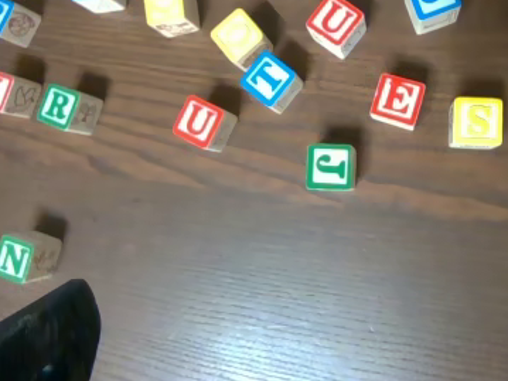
Which way to the yellow cube at 476,112 from the tool tip, left or right?
right

is it lined up with the green-faced cube at 330,156 within 0.05 m or not
no

can u tell if the red-faced cube at 399,91 is left or right of gripper
right

In this picture, how far from the camera is the green-faced cube at 330,156?
0.31 m

What is the depth value of the red-faced cube at 399,91?
0.30 m

